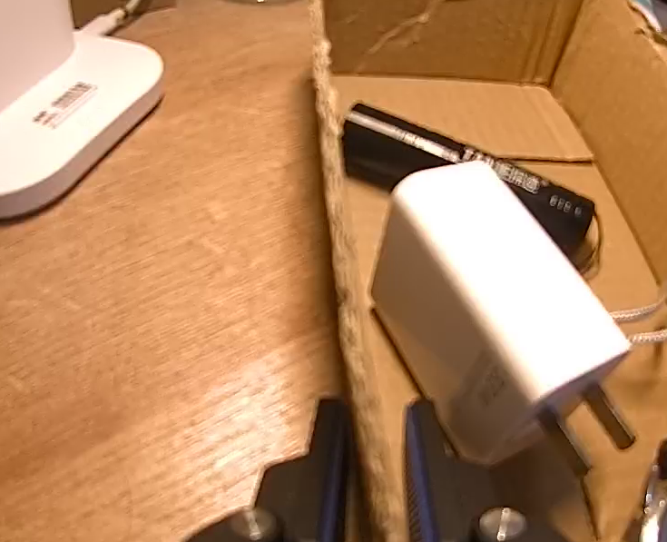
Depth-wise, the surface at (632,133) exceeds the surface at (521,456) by 5 centimeters.
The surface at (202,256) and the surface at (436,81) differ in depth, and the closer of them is the surface at (202,256).
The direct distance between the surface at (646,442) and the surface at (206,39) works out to 24 centimeters.
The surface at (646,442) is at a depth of 13 centimeters.
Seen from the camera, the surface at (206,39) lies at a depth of 24 centimeters.
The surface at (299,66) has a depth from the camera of 23 centimeters.
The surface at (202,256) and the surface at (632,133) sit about 16 centimeters from each other.
